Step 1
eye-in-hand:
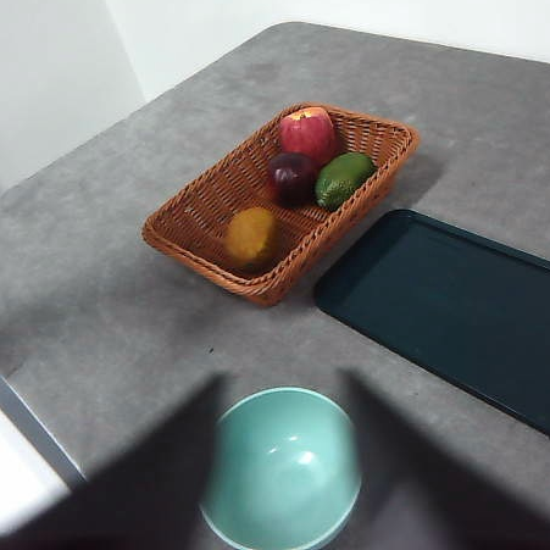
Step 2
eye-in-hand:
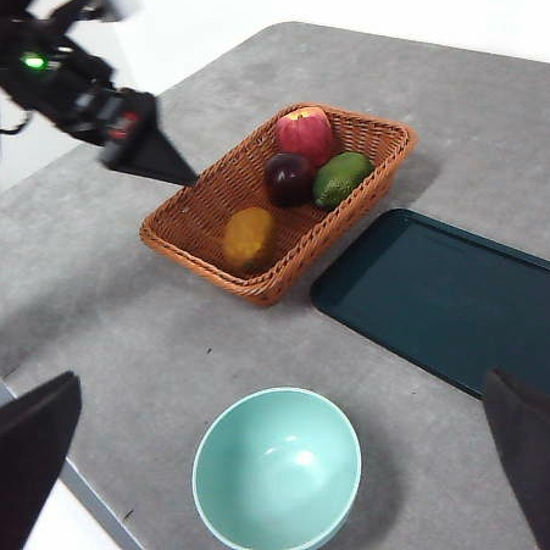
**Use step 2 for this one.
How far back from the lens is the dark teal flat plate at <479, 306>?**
507 millimetres

